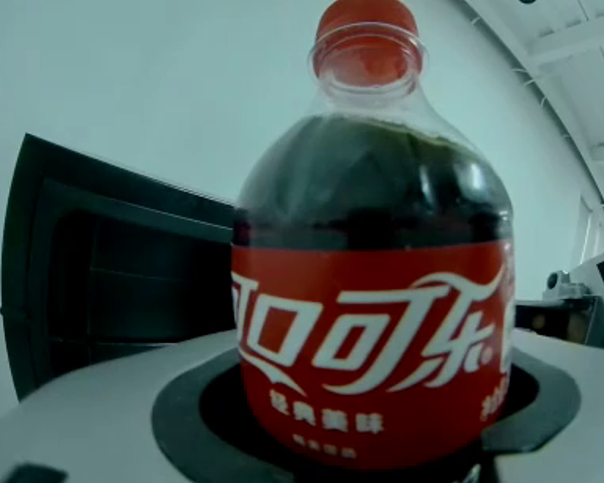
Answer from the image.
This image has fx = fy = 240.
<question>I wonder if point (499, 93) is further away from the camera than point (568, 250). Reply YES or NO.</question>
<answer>NO</answer>
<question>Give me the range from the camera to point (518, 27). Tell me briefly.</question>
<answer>About 860 mm from the camera.</answer>
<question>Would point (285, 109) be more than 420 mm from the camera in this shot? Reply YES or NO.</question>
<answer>YES</answer>
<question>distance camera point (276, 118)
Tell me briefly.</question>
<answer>866 mm.</answer>
